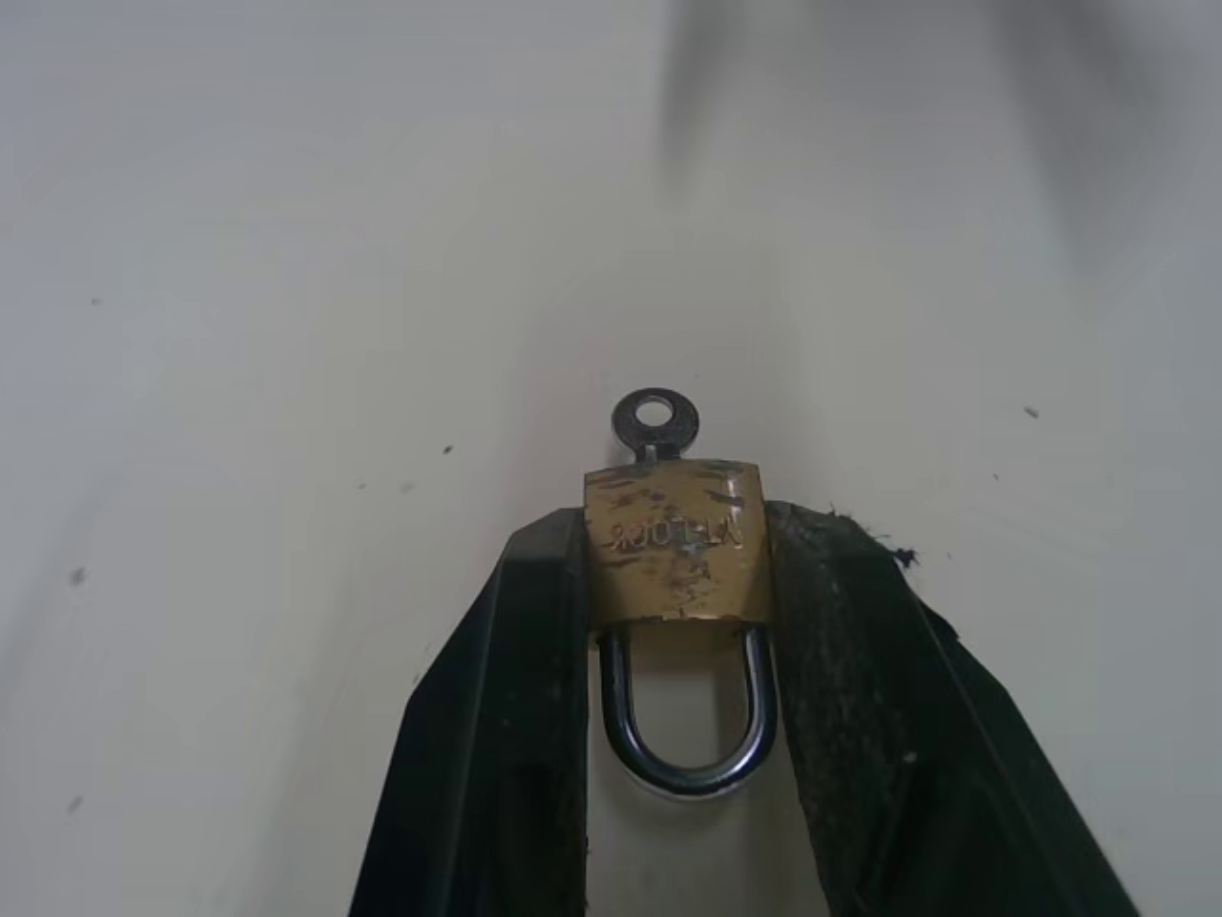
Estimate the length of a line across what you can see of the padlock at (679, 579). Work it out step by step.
Actual size ≈ 5.6 cm
Edges: (667, 391), (694, 797)
Size in pixels = √((694 − 667)² + (797 − 391)²) = 407 px
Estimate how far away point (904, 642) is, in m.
0.07
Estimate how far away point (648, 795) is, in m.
0.09
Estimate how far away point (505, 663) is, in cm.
6.7
